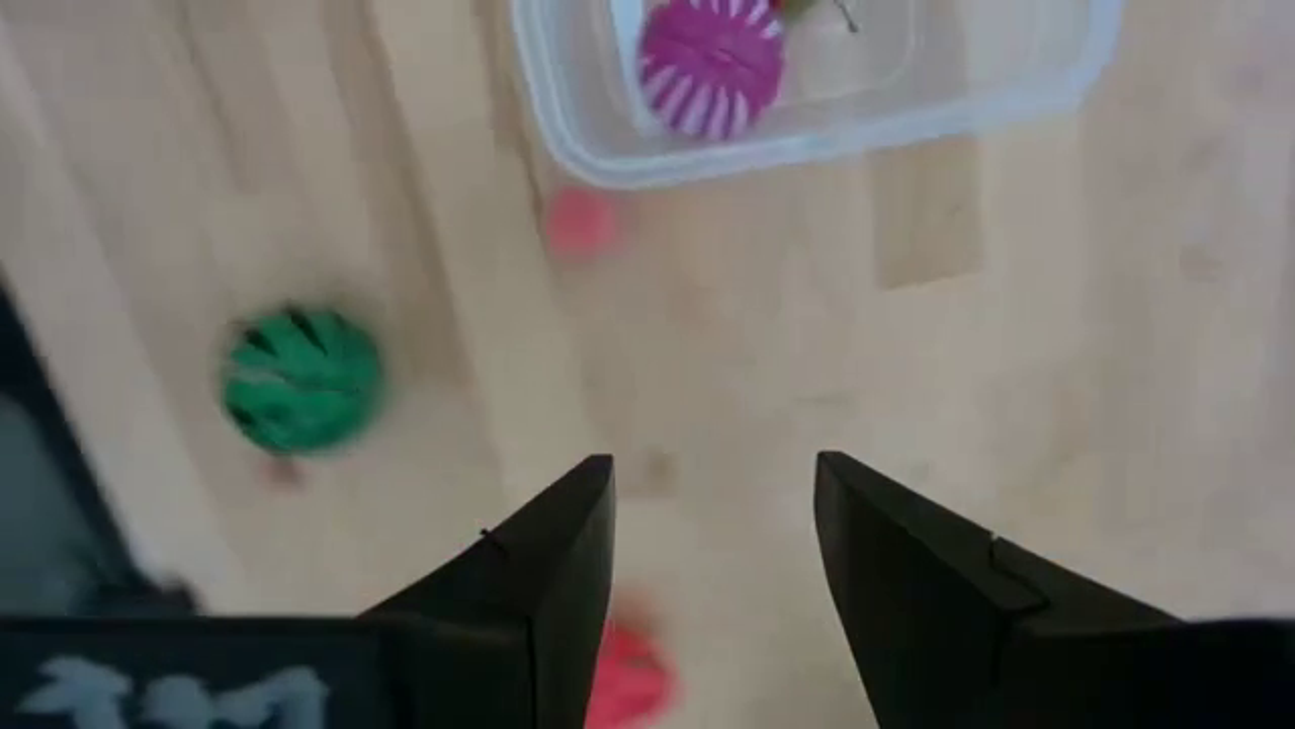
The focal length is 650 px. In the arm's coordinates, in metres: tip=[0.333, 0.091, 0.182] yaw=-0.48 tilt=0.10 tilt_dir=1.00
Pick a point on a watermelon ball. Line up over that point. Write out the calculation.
Watermelon ball: pixel (304, 377)
Going straight down, the gripper lands at: (670, 299)
Error right in the image ~ -0.135 m
Error up in the image ~ -0.020 m
Image right, in the arm's axes = (cos(yaw), sin(yaw)) = (cos(-0.48), sin(-0.48)) = (0.887, -0.462)
Image up, in the arm's axes = (-sin(yaw), cos(yaw)) = (0.462, 0.887)
Move = error right * image right + error up * image up = -0.135 * (0.887, -0.462) + (-0.020) * (0.462, 0.887) = (-0.129, 0.045) m
New position = tip + move = (0.333, 0.091) + (-0.129, 0.045) = (0.204, 0.136) m
Distance to move = sqrt((-0.129)**2 + 0.045**2) = 0.137 m
Already lined up (within 0.02 m)? 0.137 >= 0.02, so no
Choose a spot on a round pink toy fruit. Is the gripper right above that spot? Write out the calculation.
Round pink toy fruit: pixel (713, 61)
Going straight down, the gripper lands at: (670, 299)
Error right in the image ~ 0.012 m
Error up in the image ~ 0.091 m
Image right, in the arm's axes = (cos(yaw), sin(yaw)) = (cos(-0.48), sin(-0.48)) = (0.887, -0.462)
Image up, in the arm's axes = (-sin(yaw), cos(yaw)) = (0.462, 0.887)
Move = error right * image right + error up * image up = 0.012 * (0.887, -0.462) + 0.091 * (0.462, 0.887) = (0.053, 0.075) m
New position = tip + move = (0.333, 0.091) + (0.053, 0.075) = (0.386, 0.166) m
Distance to move = sqrt(0.053**2 + 0.075**2) = 0.092 m
Lined up (within 0.02 m)? 0.092 >= 0.02, so no
